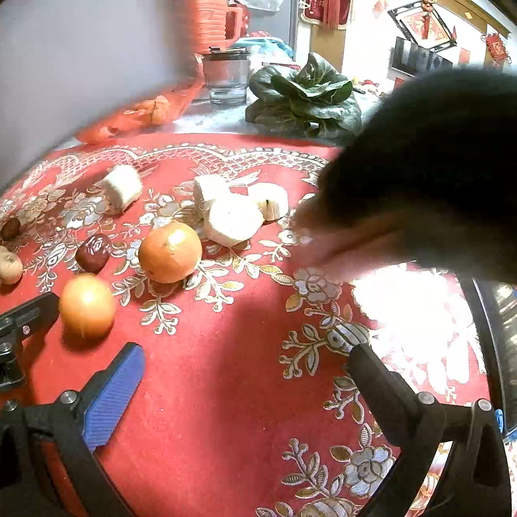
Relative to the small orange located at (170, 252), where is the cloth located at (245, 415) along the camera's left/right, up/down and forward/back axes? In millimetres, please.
right by 37, down by 74, back by 19
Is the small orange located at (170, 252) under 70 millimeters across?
yes
